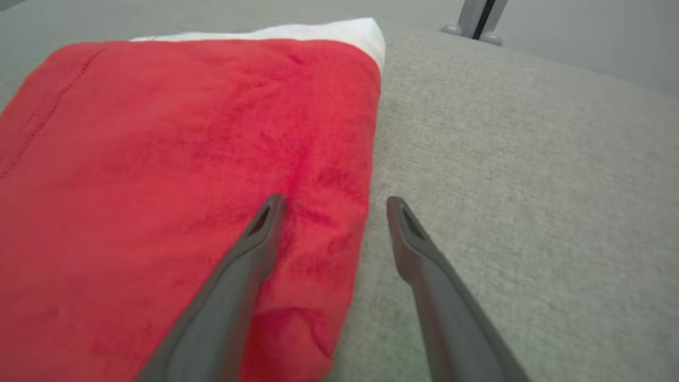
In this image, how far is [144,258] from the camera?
8.8 cm

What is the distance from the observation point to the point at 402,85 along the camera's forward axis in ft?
0.581

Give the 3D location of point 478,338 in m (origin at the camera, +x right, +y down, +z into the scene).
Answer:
(0.032, 0.034, 0.058)

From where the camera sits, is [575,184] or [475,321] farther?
[575,184]

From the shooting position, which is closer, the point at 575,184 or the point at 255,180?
the point at 255,180

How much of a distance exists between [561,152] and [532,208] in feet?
0.165

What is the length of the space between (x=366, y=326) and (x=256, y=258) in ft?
0.165

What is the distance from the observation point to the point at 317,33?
0.123m

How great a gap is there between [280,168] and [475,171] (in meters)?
0.100

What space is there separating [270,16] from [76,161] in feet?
0.692

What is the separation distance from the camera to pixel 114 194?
95 millimetres

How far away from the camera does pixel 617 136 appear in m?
0.156

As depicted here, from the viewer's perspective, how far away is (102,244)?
0.090 m

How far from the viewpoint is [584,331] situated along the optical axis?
0.312 feet

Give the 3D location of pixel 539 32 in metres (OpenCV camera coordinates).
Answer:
(0.328, -0.253, 0.414)

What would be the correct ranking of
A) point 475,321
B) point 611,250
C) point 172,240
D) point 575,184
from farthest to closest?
point 575,184 > point 611,250 > point 172,240 > point 475,321

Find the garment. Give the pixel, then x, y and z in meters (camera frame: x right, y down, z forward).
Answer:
(186, 158), at (-0.060, -0.011, 0.101)

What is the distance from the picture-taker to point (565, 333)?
3.73 inches
